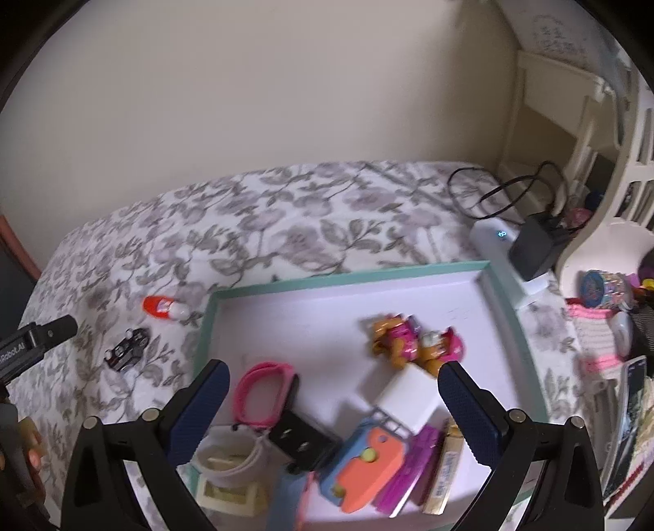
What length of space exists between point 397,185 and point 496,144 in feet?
0.969

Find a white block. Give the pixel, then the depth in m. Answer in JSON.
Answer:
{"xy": [408, 398], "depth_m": 0.162}

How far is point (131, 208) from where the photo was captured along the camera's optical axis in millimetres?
454

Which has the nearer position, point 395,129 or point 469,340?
point 469,340

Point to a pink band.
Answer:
(261, 392)

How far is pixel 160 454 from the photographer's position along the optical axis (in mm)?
45

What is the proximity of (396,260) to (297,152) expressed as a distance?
0.305 meters

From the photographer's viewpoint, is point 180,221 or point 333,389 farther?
point 180,221

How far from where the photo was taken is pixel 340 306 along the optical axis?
244mm

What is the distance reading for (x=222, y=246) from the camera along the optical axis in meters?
0.314

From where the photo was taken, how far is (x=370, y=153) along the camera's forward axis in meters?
0.432

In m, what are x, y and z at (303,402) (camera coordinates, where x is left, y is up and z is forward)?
(0.024, -0.095, 0.193)

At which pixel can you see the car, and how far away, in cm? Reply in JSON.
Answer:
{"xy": [126, 349], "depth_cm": 20.5}

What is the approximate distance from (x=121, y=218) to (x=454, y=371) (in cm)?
69.1

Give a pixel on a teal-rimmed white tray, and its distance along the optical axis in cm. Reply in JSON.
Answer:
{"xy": [348, 278], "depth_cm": 23.5}

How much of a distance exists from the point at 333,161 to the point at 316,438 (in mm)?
457

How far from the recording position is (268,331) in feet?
0.771

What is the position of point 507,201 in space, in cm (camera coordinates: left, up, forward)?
(-29.8, 14.6, 33.3)

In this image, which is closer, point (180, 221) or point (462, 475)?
point (462, 475)

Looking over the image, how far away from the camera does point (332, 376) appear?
0.205 meters

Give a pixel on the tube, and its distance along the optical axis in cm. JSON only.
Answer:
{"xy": [165, 308], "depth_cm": 24.4}

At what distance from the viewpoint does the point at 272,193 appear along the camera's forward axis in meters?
0.377

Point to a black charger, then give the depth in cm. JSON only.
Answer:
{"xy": [531, 249], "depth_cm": 18.8}
